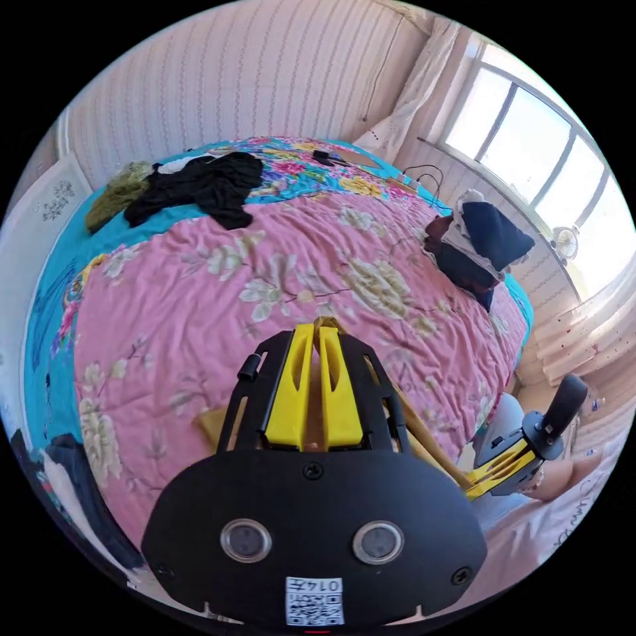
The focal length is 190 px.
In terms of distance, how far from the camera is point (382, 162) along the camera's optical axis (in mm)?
1185

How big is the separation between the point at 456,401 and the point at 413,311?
0.259 metres

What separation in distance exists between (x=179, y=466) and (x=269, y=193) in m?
0.866

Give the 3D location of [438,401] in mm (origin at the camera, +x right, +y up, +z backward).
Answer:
(270, -177, -358)

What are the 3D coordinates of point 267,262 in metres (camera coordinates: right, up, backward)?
(-0.134, 0.153, -0.440)

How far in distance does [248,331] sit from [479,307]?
2.500ft

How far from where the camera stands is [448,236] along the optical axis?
54.1 cm

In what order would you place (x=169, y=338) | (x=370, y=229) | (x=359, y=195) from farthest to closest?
(x=359, y=195) > (x=370, y=229) > (x=169, y=338)

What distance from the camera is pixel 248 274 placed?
0.421m

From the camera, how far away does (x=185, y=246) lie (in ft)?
1.324

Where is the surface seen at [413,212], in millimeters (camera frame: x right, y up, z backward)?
(465, 559, -777)

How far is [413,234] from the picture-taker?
64.1 centimetres

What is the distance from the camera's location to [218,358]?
31.6 centimetres

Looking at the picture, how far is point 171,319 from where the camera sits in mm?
323

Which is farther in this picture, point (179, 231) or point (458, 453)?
point (179, 231)

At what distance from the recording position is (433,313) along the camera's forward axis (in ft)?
1.540

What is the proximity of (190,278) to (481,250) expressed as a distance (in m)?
0.872

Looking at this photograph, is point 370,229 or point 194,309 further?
point 370,229

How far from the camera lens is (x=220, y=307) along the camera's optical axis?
36.6 centimetres

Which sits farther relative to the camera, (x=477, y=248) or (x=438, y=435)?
(x=477, y=248)

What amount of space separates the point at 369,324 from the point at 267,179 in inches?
30.90

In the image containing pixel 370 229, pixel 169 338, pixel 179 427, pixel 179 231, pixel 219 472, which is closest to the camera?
pixel 219 472

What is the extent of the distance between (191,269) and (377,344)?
18.80 inches
